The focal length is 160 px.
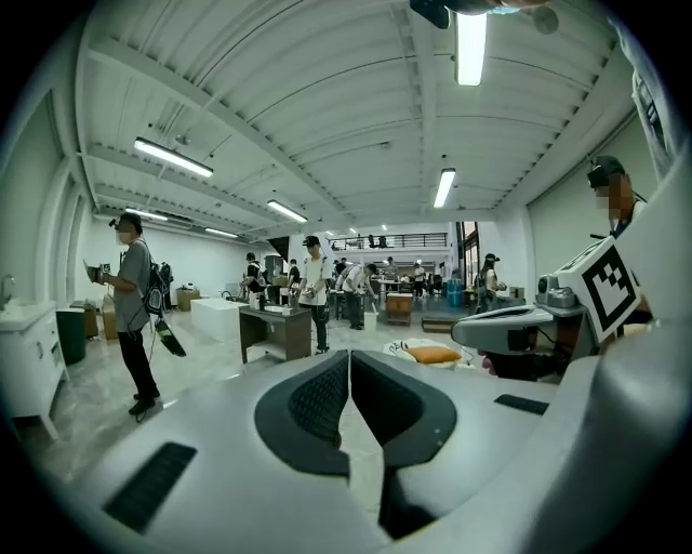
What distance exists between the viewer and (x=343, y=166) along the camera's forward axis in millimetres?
2321

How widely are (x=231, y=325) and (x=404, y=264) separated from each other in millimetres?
5270

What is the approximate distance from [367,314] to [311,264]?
195.9cm

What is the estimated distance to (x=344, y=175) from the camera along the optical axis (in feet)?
8.499

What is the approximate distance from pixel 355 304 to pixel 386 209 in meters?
2.512

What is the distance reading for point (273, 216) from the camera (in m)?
4.090

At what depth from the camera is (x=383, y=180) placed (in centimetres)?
268.4

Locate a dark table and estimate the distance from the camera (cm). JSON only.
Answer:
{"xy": [276, 330], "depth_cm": 191.3}

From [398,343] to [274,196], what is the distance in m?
3.689

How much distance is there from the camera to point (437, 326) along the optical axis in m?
3.462

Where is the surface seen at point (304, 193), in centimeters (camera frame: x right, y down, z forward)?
(-93.6, -169.1, 316.3)

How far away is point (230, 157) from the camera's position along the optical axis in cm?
182.6

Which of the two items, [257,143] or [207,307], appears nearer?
[257,143]

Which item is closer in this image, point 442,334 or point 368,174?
point 368,174

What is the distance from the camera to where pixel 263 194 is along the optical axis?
307.7cm

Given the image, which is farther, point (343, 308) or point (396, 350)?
point (343, 308)

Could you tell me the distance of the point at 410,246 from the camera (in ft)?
18.128

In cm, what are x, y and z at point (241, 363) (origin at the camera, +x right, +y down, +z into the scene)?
(-139.6, 116.8, 174.4)
